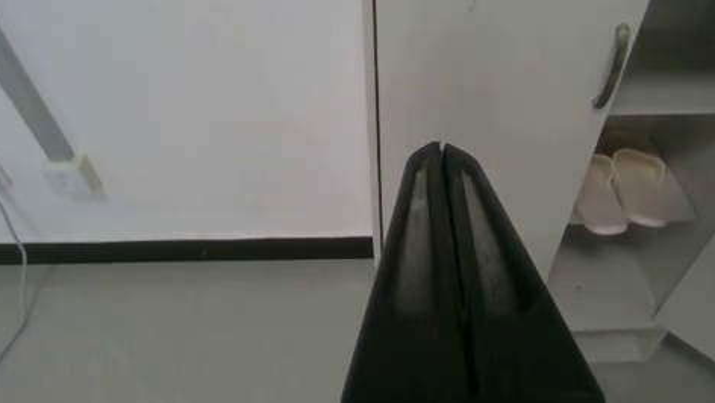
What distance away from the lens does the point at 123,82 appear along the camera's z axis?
86.7cm

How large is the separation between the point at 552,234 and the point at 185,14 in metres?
0.639

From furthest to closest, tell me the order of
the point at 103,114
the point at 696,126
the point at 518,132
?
the point at 103,114 > the point at 696,126 > the point at 518,132

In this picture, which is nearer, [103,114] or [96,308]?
[103,114]

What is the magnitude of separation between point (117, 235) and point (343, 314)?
1.748ft

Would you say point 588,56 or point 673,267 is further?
point 673,267

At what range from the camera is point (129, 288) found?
117.1 centimetres

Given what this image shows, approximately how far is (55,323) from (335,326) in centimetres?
60.6

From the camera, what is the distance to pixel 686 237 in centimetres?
79.5

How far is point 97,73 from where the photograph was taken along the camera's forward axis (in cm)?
85.7

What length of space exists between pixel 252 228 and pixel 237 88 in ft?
1.180

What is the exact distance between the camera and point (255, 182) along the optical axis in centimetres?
102.1

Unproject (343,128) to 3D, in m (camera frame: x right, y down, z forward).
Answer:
(-0.026, -0.136, 0.914)

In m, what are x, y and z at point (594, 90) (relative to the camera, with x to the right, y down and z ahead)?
(0.252, -0.119, 0.503)

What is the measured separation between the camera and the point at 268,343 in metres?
1.065

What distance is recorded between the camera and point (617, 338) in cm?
97.4

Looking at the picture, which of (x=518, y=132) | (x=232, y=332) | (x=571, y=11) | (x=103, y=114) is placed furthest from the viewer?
(x=232, y=332)

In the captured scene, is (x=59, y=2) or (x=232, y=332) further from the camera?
(x=232, y=332)

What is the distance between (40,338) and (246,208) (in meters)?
0.515

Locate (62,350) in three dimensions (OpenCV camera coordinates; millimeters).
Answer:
(-609, 308, 1095)

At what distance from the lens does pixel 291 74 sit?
838 mm

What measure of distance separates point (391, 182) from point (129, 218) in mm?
753

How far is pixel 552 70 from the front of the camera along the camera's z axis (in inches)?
19.04
